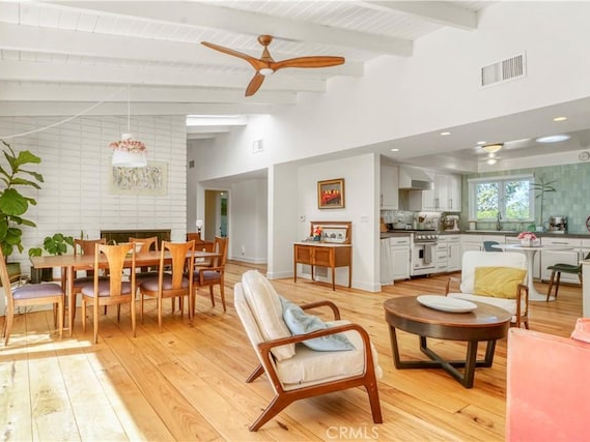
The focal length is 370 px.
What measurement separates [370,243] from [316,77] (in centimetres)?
270

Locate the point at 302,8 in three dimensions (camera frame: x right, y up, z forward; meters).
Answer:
(0.07, 1.99, 3.45)

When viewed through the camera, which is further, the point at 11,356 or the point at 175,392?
the point at 11,356

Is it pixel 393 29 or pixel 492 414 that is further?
pixel 393 29

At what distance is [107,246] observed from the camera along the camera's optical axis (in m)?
3.41

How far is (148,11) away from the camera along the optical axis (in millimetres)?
3006

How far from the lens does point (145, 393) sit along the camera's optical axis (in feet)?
7.88

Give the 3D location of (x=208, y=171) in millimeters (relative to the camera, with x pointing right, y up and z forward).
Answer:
(-2274, 1315, 9664)

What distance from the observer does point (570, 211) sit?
7.01 meters

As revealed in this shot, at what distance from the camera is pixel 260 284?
215 centimetres

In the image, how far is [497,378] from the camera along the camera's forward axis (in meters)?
2.69

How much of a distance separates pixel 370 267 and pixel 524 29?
3686mm

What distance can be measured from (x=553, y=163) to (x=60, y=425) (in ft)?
27.9

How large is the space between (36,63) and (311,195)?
469 centimetres

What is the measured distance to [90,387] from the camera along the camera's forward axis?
2.48m

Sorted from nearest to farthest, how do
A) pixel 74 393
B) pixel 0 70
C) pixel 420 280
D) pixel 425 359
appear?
1. pixel 74 393
2. pixel 425 359
3. pixel 0 70
4. pixel 420 280

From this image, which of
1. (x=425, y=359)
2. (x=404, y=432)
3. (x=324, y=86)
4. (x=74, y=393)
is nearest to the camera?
(x=404, y=432)

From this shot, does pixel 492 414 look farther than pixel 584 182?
No

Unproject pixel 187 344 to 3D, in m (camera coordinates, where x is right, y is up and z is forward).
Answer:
(-1.00, -1.14, 3.39)

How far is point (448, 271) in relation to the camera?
779cm

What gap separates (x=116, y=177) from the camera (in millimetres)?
6360

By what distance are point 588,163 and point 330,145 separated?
4903 millimetres

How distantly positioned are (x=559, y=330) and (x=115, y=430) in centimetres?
410
